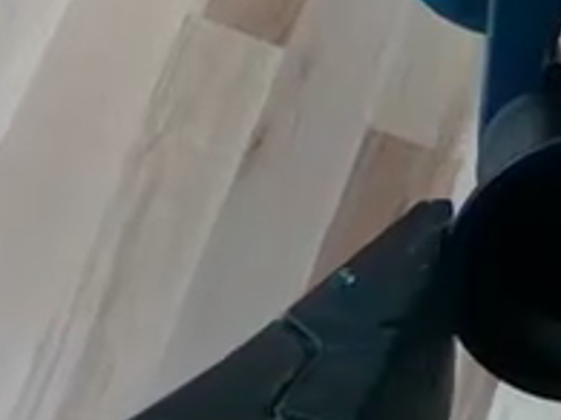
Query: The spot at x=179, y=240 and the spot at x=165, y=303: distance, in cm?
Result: 2.6 centimeters
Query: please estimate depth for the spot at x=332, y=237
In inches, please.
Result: 15.7 inches
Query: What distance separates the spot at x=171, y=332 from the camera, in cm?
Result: 40.1 centimeters
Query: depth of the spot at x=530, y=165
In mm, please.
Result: 93 millimeters
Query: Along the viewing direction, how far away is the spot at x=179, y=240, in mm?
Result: 404 millimeters
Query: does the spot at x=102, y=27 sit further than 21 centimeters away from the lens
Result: yes
